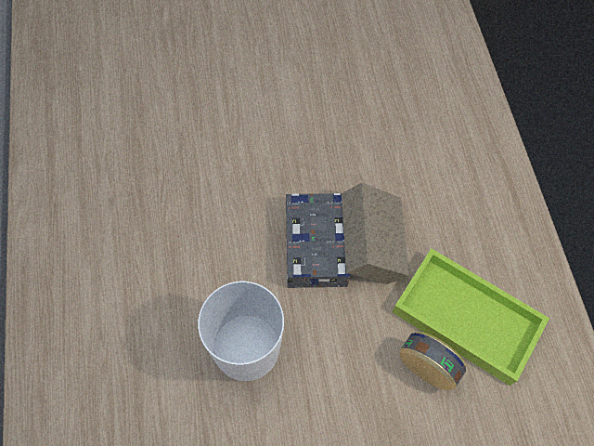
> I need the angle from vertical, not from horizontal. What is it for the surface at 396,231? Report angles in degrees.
53°.
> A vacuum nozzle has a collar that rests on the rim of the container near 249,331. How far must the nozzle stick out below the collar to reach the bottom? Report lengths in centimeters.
12.3 cm.
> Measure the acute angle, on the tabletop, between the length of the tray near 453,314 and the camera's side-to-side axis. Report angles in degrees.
34°.
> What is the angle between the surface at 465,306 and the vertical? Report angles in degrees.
90°.
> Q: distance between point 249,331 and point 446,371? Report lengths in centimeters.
27.4 cm.
